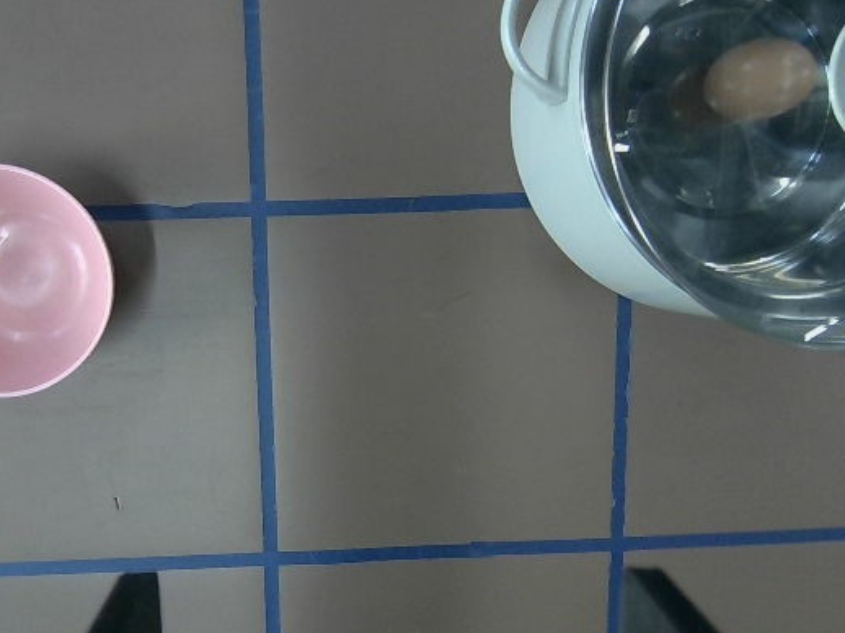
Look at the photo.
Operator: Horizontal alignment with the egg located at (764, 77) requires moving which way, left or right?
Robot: Right
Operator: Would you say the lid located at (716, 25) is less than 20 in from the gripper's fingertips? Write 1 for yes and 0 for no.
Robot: 1
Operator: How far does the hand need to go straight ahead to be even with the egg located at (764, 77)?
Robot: 266 mm
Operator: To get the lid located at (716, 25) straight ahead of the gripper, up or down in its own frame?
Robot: Up
